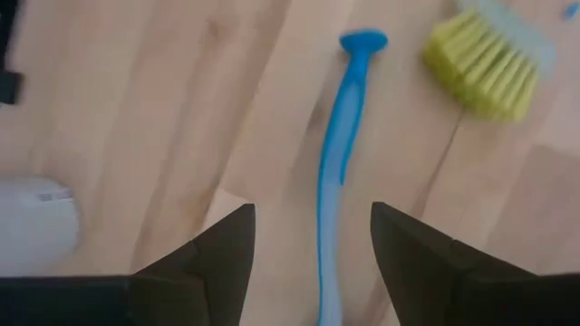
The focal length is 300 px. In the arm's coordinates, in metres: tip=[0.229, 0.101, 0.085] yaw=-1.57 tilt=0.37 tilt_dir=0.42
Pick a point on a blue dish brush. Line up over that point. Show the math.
Blue dish brush: at (334, 196)
Spot straight below the gripper: (322, 190)
Error right in the image ≈ 0.007 m
Error up in the image ≈ -0.004 m
Image right, in the arm's axes = (cos(yaw), sin(yaw)) = (cos(-1.57), sin(-1.57)) = (0.001, -1.000)
Image up, in the arm's axes = (-sin(yaw), cos(yaw)) = (1.000, 0.001)
Move = error right × image right + error up × image up = 0.007 × (0.001, -1.000) + (-0.004) × (1.000, 0.001) = (-0.004, -0.007) m
New position = tip + move = (0.229, 0.101) + (-0.004, -0.007) = (0.225, 0.094) m
Distance to move = √((-0.004)² + (-0.007)²) = 0.008 m
Lined up to begin with (within 0.02 m)? 0.008 < 0.02, so yes
